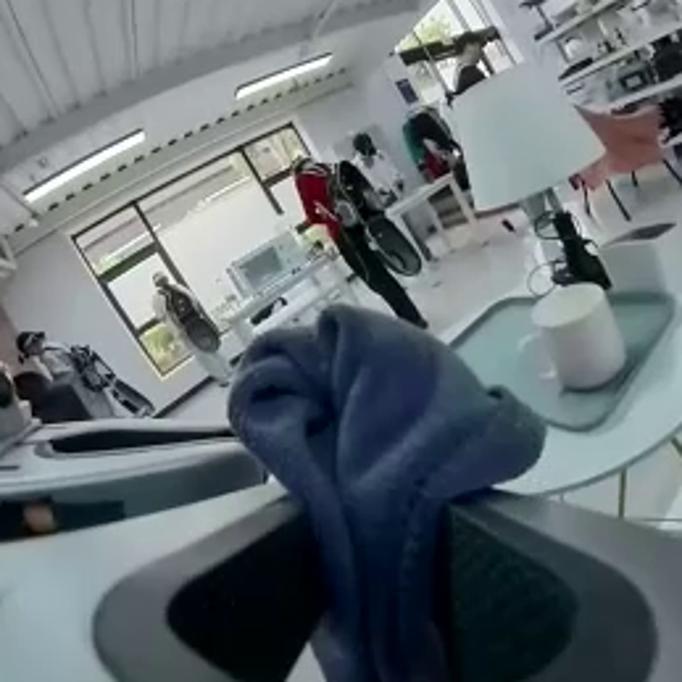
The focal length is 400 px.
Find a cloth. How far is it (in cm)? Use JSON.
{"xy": [356, 409], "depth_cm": 9.5}
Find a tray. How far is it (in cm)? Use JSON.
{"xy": [493, 343], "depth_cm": 61.2}
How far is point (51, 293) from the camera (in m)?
3.91
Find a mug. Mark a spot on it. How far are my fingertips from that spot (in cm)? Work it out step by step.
Where the fingertips would meet: at (347, 472), depth ≈ 10.7 cm
Mug: at (575, 319), depth ≈ 37.0 cm
Forward = object depth − fingertip depth = 37.0 − 10.7 = 26.3 cm
Right of the fingertips ≈ 20.9 cm
Down from the fingertips ≈ -1.8 cm
Distance = √(forward² + right² + down²) = √(26.3² + 20.9² + (-1.8)²) = 33.6 cm
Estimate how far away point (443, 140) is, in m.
5.07
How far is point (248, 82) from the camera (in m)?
3.52
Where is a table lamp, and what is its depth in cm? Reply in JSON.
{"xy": [522, 132], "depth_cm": 49.0}
